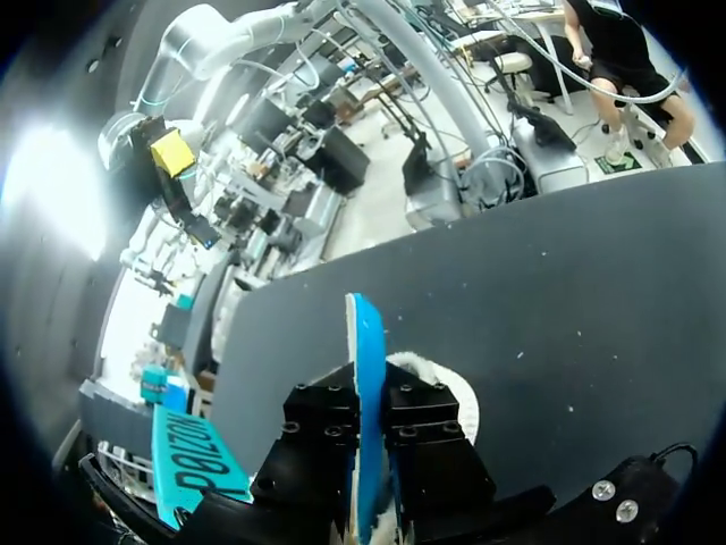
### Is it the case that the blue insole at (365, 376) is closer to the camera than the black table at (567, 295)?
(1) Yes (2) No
1

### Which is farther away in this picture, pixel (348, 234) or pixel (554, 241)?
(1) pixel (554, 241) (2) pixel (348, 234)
2

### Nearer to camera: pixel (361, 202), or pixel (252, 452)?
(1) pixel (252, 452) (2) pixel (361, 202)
1

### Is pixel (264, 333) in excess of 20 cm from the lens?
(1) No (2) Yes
2

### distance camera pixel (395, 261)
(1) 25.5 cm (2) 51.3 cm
1

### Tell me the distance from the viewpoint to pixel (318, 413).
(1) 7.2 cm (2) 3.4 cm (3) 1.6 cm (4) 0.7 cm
1

